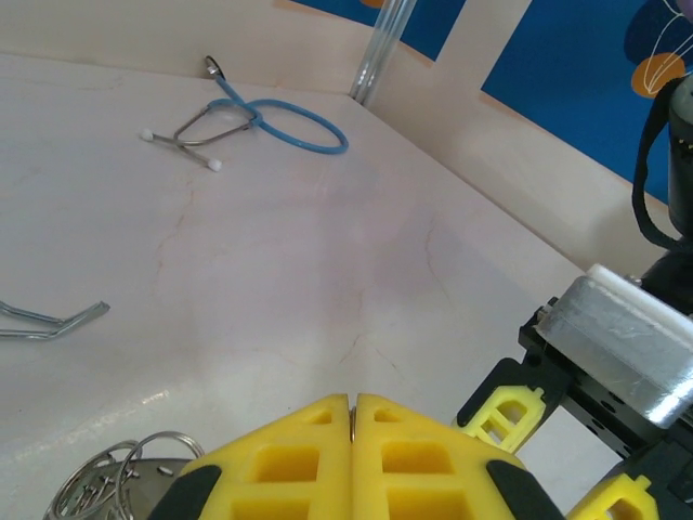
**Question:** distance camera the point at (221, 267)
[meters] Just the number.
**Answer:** 0.333

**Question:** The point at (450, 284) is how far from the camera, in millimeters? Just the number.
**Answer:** 451

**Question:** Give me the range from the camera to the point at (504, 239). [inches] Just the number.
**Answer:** 23.6

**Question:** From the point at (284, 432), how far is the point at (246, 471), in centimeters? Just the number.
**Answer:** 1.1

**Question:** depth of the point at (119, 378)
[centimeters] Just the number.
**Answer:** 23.3

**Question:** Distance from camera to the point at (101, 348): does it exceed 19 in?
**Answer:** No

